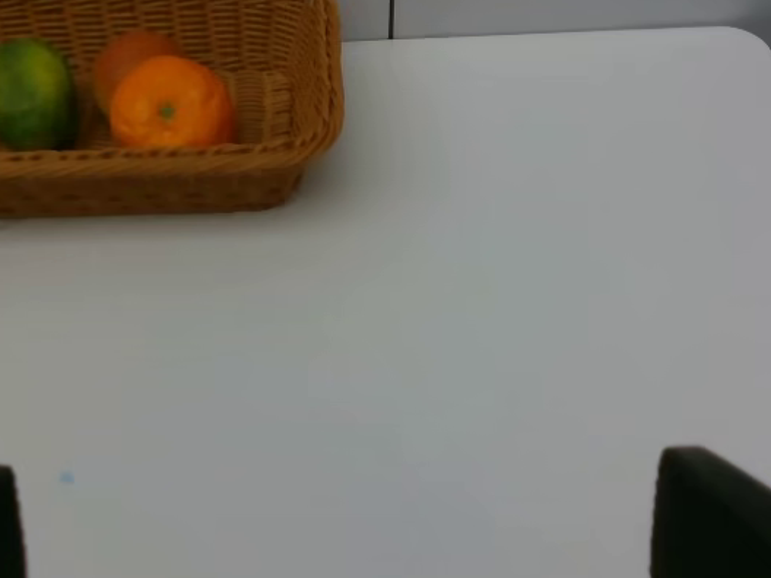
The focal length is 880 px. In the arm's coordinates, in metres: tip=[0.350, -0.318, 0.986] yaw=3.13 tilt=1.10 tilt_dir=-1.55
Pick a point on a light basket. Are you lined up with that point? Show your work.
Light basket: at (105, 184)
Where the gripper would land if lowered straight down: below the image
Offset right in the image ≈ -0.137 m
Offset up in the image ≈ 0.320 m
Image right, in the arm's axes = (cos(yaw), sin(yaw)) = (cos(3.13), sin(3.13)) = (-1.000, 0.012)
Image up, in the arm's axes = (-sin(yaw), cos(yaw)) = (-0.012, -1.000)
Move = offset right × image right + offset up × image up = -0.137 × (-1.000, 0.012) + 0.320 × (-0.012, -1.000) = (0.133, -0.322) m
Goal = tip + move = (0.350, -0.318) + (0.133, -0.322) = (0.483, -0.640) m
Distance to move = √(0.133² + (-0.322)²) = 0.348 m
Lined up (within 0.02 m)? 0.348 ≥ 0.02, so no
